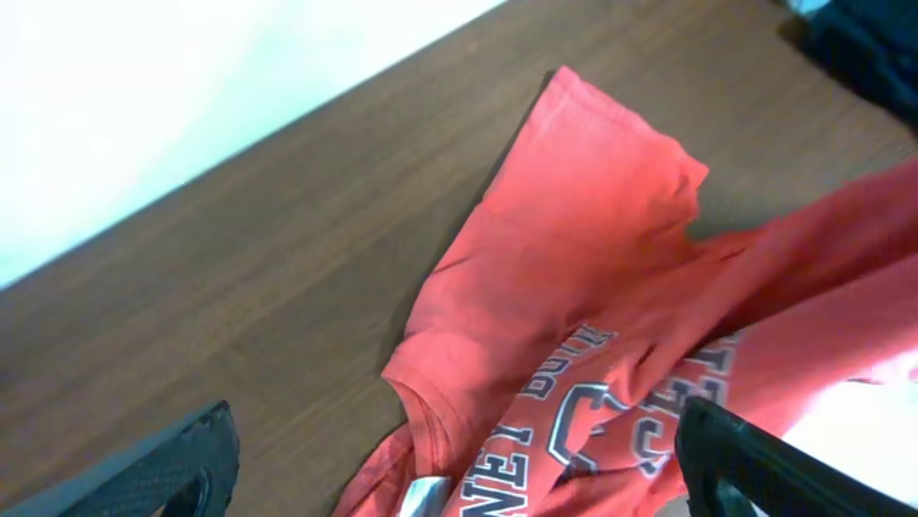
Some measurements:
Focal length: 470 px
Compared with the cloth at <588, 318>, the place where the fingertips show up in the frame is lower.
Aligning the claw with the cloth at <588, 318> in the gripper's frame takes 110 mm right and 149 mm down.
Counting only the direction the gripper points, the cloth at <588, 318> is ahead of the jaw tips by 267 mm.
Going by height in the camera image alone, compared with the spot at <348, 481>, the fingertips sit higher.
